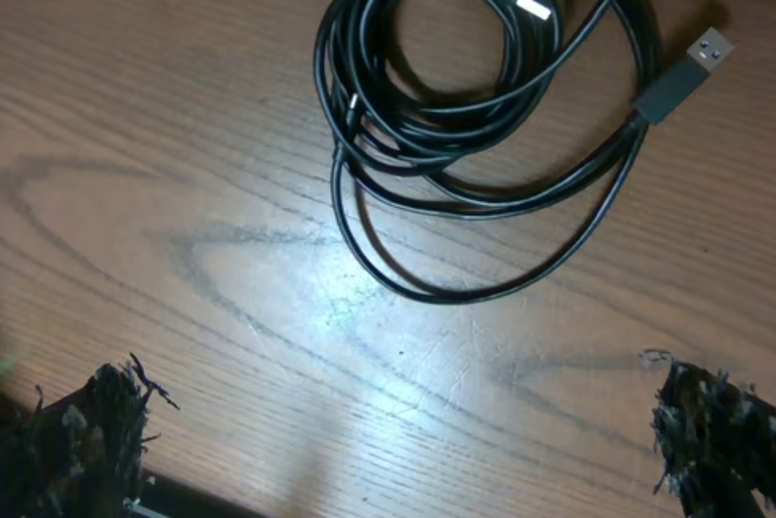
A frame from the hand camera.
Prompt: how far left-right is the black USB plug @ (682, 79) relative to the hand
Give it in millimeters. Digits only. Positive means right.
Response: 115

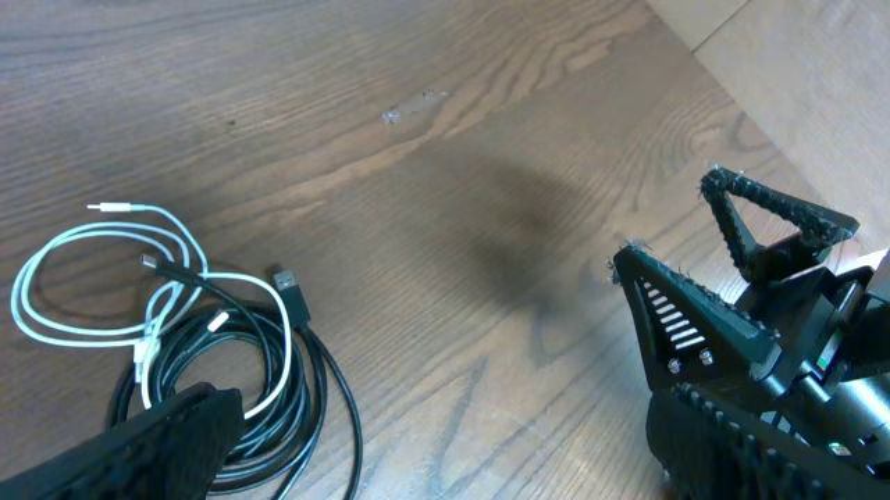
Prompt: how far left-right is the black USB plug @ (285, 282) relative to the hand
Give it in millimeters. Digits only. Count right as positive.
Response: -112

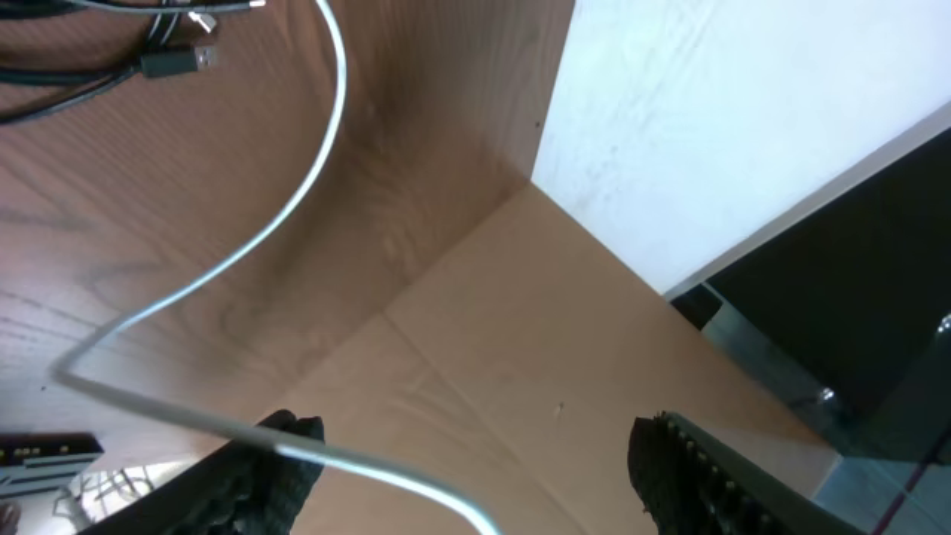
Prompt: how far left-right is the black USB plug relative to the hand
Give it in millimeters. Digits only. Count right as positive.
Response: -163

